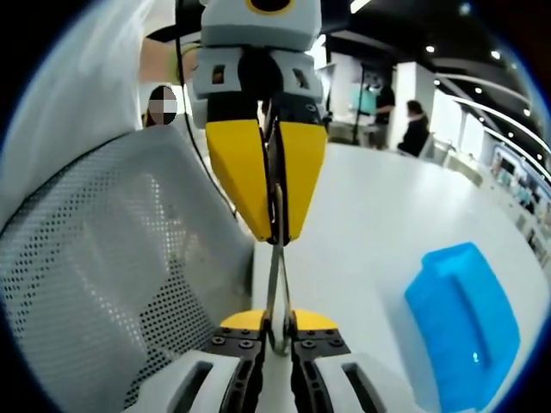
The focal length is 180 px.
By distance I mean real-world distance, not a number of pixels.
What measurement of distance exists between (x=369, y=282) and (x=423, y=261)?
0.06 metres

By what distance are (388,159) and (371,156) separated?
75 mm

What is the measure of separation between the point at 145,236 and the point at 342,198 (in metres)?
0.29

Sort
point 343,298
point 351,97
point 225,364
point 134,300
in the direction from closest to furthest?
point 225,364 → point 134,300 → point 343,298 → point 351,97

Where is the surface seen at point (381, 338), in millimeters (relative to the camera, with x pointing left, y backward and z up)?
(-91, -115, -103)

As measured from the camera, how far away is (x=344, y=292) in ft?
0.52

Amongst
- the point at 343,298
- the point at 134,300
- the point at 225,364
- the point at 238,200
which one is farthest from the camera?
the point at 343,298

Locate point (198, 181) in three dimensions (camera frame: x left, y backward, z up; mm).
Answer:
(71, -151, 36)

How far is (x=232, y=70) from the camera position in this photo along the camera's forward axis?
0.07 metres

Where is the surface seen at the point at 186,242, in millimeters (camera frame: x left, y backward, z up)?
(77, -140, -18)

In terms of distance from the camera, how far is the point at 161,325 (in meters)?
0.10

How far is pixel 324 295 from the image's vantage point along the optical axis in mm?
156

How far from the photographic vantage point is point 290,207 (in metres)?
0.07

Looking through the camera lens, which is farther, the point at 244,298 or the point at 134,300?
the point at 244,298

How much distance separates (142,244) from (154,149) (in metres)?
0.08

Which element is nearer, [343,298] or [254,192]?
[254,192]

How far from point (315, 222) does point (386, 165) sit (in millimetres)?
414

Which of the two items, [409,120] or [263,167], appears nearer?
[263,167]

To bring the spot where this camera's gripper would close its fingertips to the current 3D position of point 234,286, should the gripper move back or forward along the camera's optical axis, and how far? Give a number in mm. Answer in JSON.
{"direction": "forward", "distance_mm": 40}

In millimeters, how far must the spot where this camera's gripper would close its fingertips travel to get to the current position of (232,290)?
60

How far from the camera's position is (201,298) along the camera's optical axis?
13.7 cm

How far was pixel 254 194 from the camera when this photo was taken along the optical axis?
65 mm

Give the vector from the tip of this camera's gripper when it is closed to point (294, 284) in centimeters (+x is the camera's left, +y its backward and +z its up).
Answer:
(-1.3, -4.2, 0.1)

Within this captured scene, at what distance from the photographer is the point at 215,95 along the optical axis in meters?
0.07

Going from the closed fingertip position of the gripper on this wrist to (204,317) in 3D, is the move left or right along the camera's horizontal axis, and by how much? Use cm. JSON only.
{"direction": "left", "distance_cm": 6.6}

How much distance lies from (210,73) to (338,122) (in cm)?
212.4

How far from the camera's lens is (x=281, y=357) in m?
0.11
